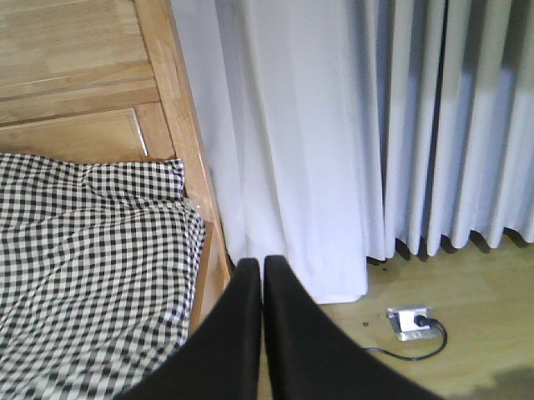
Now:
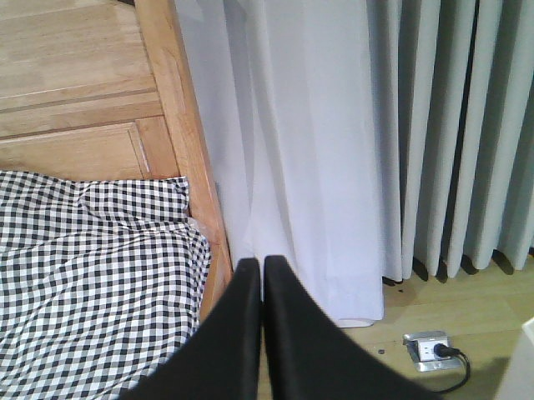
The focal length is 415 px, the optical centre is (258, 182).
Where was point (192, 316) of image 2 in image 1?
[189, 279]
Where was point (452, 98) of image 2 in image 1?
[428, 86]
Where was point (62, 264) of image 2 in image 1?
[70, 236]
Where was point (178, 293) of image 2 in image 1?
[175, 260]
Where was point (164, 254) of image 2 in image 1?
[163, 227]
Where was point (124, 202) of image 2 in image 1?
[125, 182]
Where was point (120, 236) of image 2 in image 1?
[122, 212]
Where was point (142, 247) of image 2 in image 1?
[142, 220]
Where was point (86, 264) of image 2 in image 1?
[91, 236]
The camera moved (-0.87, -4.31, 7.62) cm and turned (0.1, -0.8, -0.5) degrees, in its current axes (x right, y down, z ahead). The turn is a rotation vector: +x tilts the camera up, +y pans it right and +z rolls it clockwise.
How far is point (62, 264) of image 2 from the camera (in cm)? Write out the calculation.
In image 1: (70, 236)
Lens distortion: small
With the camera's turn undone = (70, 236) rotated by (-0.1, 0.8, 0.5) degrees = (76, 235)
Shift in y = 235 - 264 = -29 px
Pixels from centre = 235 - 182 = 53 px
Depth = (focal length * move down - pixels from centre * move ahead) / shift = (415 * (-4.31) - 53 * 7.62) / (-29) = (-1788.65 - 403.86) / (-29) = -2192.51 / (-29) = 75.6 cm
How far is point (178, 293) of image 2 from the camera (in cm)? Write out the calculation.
In image 1: (175, 260)
Lens distortion: small
With the camera's turn undone = (175, 260) rotated by (-0.1, 0.8, 0.5) degrees = (180, 260)
Shift in y = 260 - 293 = -33 px
Pixels from centre = 260 - 182 = 78 px
Depth = (focal length * move down - pixels from centre * move ahead) / shift = (415 * (-4.31) - 78 * 7.62) / (-33) = (-1788.65 - 594.36) / (-33) = -2383.01 / (-33) = 72.2 cm
